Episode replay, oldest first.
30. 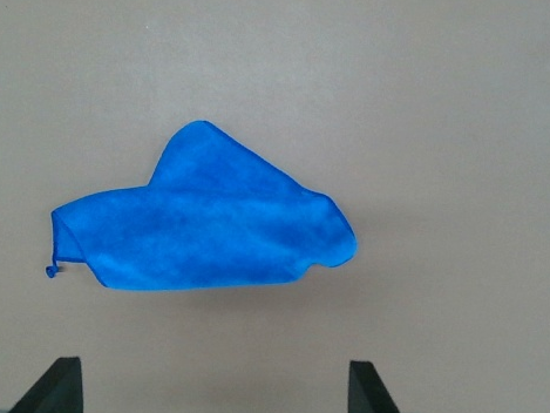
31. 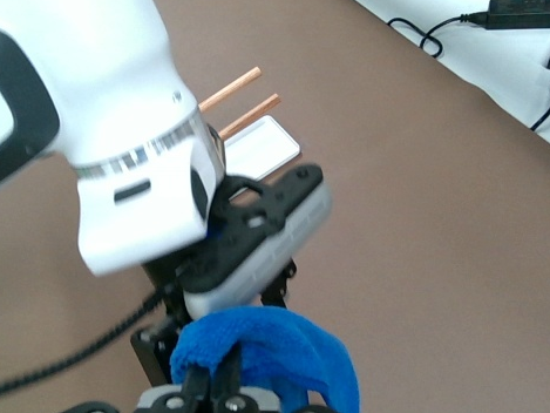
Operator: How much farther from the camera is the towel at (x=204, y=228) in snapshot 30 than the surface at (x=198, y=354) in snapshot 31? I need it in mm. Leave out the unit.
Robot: 389
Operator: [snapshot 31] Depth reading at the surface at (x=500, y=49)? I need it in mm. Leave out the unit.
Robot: 758
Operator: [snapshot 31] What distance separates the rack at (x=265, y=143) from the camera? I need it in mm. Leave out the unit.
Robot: 750
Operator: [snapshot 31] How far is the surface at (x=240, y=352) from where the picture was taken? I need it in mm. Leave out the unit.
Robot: 154
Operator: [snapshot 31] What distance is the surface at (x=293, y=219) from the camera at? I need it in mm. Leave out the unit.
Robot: 225
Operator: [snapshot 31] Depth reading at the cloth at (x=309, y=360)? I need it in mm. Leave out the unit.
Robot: 156
